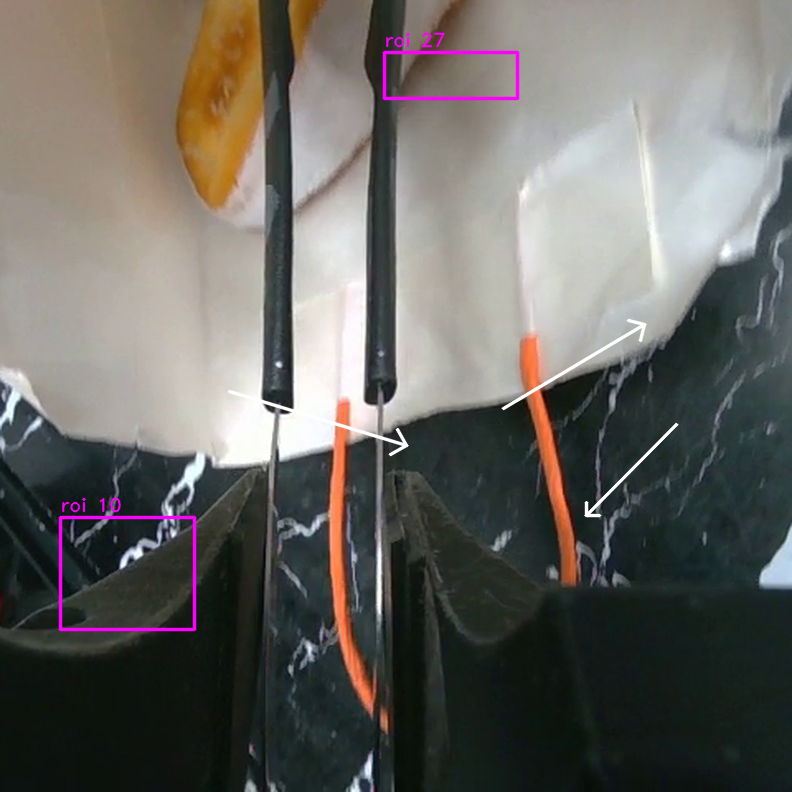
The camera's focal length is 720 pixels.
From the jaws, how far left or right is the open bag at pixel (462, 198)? 40 mm to the right
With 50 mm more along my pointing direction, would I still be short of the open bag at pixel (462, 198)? Yes
